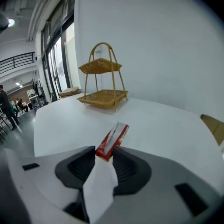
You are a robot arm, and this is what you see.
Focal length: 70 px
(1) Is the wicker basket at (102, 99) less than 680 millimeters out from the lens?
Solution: Yep.
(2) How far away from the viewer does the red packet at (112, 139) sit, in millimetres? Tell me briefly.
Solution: 107 millimeters.
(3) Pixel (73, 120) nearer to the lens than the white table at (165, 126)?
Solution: Nope.
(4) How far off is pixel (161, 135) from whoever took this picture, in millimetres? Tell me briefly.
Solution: Roughly 178 millimeters from the viewpoint.
